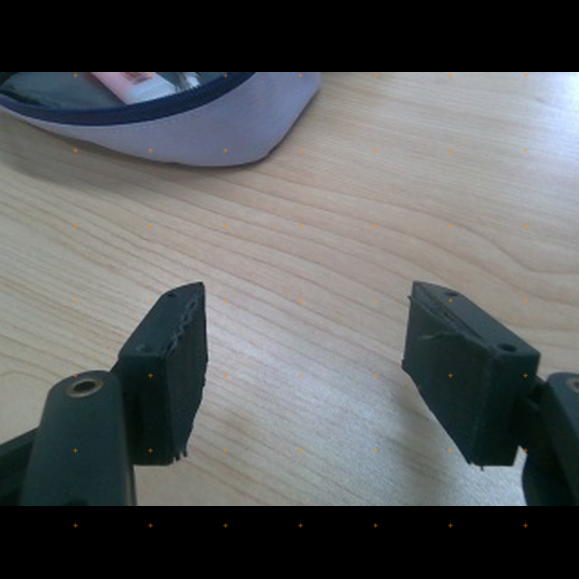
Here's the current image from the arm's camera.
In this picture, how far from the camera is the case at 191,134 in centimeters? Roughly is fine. 17 centimeters
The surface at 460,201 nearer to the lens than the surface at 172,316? no
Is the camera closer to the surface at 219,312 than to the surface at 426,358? no
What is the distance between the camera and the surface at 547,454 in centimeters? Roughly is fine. 6 centimeters
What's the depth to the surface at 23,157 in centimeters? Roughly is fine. 22 centimeters
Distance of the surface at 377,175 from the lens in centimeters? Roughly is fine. 17 centimeters
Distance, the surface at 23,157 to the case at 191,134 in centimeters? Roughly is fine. 12 centimeters
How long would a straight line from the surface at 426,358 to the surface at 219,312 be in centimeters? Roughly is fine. 8 centimeters
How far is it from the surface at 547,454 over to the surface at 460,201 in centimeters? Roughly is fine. 12 centimeters
